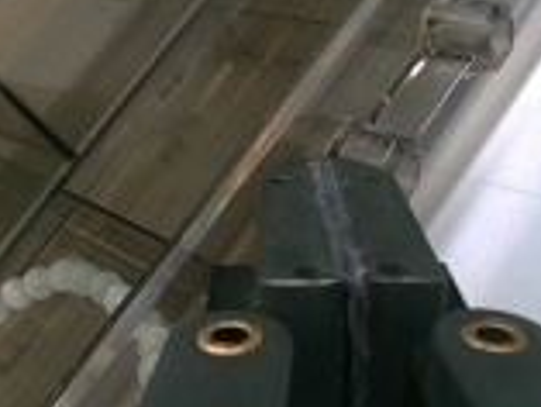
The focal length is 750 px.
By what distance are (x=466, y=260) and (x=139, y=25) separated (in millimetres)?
81

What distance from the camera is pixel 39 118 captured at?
9.9cm

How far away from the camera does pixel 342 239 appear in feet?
0.31

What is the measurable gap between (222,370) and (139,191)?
47 millimetres

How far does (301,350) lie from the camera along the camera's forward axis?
0.282ft

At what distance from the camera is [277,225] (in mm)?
99

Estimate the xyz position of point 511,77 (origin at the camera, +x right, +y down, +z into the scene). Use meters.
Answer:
(0.055, -0.029, 0.174)

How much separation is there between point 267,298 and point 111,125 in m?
0.04

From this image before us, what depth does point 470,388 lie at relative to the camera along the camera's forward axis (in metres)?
0.07

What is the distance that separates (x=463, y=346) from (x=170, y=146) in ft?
0.19

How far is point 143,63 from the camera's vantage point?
108mm

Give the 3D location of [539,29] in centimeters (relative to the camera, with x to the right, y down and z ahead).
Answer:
(6.3, -4.1, 17.9)

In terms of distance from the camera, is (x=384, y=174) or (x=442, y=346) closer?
(x=442, y=346)

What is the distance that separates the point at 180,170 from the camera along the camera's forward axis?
11.2 cm

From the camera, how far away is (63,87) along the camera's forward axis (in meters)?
0.10

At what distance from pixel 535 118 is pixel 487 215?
0.03m

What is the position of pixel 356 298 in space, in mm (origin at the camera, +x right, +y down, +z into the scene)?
(10, 11, 85)

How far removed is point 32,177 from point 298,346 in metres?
0.04

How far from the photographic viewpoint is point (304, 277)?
0.285ft
